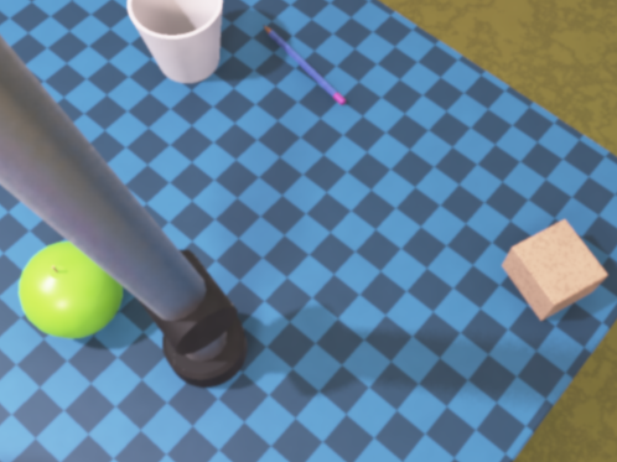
Let me check the distance from the cup seen at (177, 14) to the box seen at (553, 269).
Answer: 17.9 in.
For this image, determine the depth of the box seen at (553, 269).
Answer: 24.4 in.
Taking depth into account, what's the distance between the pencil seen at (306, 66) and the surface at (42, 266)?
Answer: 13.3 in.
Any idea how far the surface at (558, 307) is from the surface at (120, 208)?
Answer: 16.5 in.
